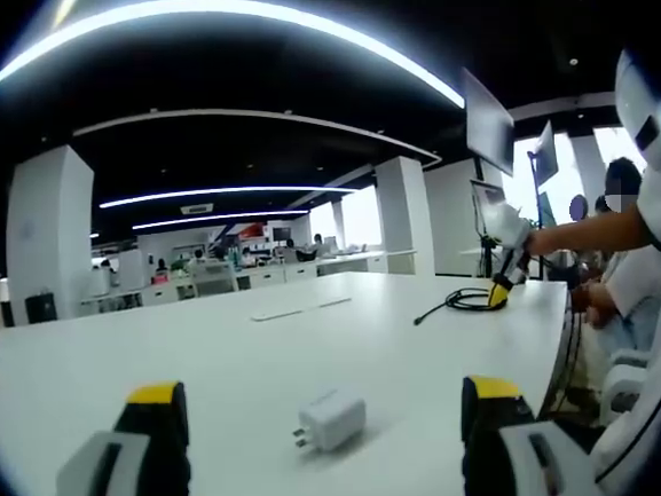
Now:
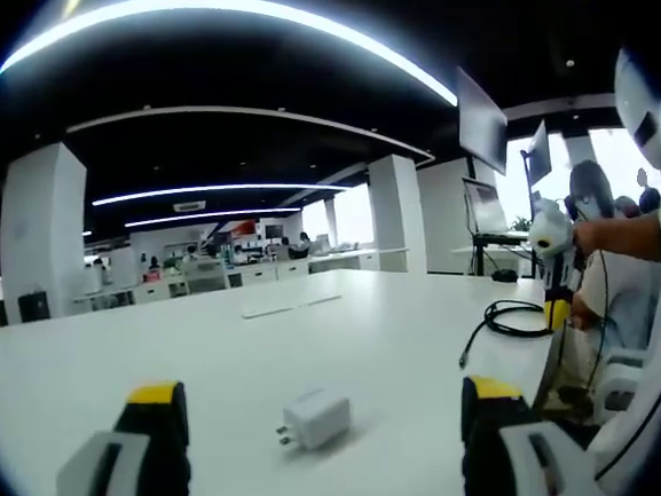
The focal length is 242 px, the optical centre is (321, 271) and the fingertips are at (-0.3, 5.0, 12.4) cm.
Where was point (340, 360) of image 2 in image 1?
[353, 362]
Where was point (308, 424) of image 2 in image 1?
[325, 426]
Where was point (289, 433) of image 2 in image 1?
[305, 435]
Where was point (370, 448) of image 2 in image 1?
[383, 449]
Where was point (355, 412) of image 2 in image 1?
[369, 413]
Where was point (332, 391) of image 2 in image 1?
[346, 392]
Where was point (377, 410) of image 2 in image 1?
[391, 411]
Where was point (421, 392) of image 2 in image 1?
[432, 393]
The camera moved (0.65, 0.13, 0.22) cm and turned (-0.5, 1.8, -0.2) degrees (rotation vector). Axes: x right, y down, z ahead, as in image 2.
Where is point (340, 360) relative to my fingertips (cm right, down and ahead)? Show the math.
In image 1: (353, 362)
Lens distortion: small
Without the rotation = (353, 362) rotated by (0.5, -1.8, 0.2) degrees = (345, 359)
Disparity in x = 345 - 340 = 5 px, too small to triangulate
Depth by eye ~ 31.9 cm
Right of the camera ~ 2.7 cm
Down from the camera ~ 12.4 cm
Offset = (right, down, depth) - fingertips = (2.7, 12.4, 31.9) - (-0.3, 5.0, 12.4) = (3.0, 7.4, 19.5) cm
Between the fingers? no
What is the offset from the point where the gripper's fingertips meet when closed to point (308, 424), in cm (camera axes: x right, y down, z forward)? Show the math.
In image 1: (325, 426)
Lens distortion: too large to triangulate
Depth by eye ~ 14.8 cm
Right of the camera ~ -0.9 cm
Down from the camera ~ 11.0 cm
Offset = (right, down, depth) - fingertips = (-0.9, 11.0, 14.8) - (-0.3, 5.0, 12.4) = (-0.6, 6.0, 2.4) cm
Between the fingers? no
